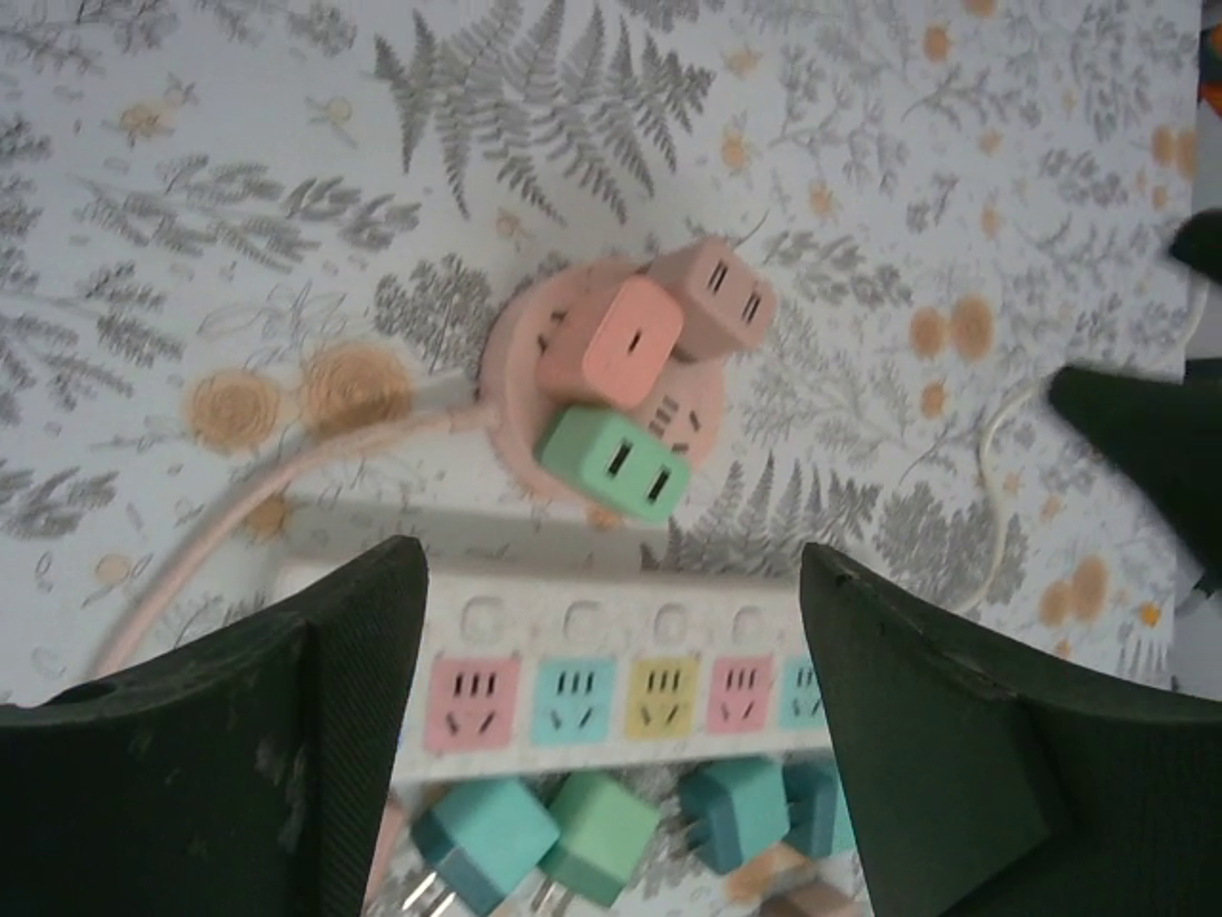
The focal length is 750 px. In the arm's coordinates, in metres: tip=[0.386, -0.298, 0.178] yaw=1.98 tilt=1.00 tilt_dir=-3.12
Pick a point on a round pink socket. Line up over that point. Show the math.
Round pink socket: at (524, 329)
Spot straight below the gripper: (400, 517)
Gap right in the picture ≈ 0.037 m
Gap up in the picture ≈ 0.070 m
Picture right, in the arm's axes = (cos(yaw), sin(yaw)) = (cos(1.98), sin(1.98)) = (-0.398, 0.917)
Picture up, in the arm's axes = (-sin(yaw), cos(yaw)) = (-0.917, -0.398)
Move = gap right × picture right + gap up × picture up = 0.037 × (-0.398, 0.917) + 0.070 × (-0.917, -0.398) = (-0.079, 0.006) m
Target = tip + move = (0.386, -0.298) + (-0.079, 0.006) = (0.307, -0.292) m
Length of the move = √((-0.079)² + 0.006²) = 0.079 m
Lined up before moving (within 0.02 m)? 0.079 ≥ 0.02, so no
